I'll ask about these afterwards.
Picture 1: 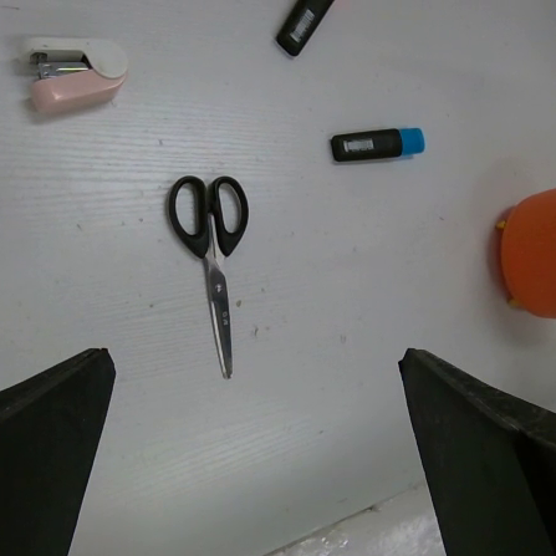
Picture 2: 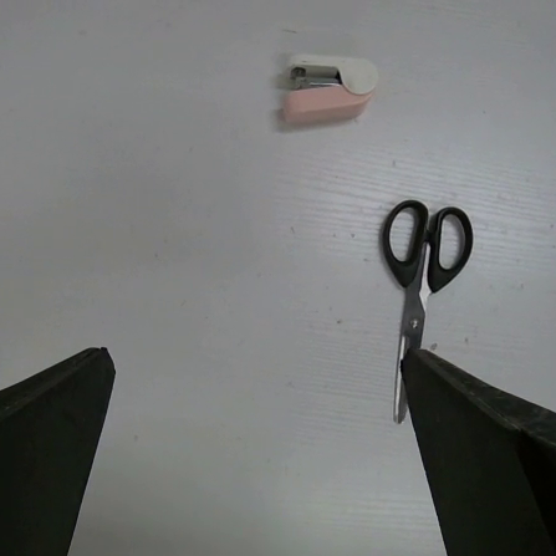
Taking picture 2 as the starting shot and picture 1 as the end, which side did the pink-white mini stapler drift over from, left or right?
right
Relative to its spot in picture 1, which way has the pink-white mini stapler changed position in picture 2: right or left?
right
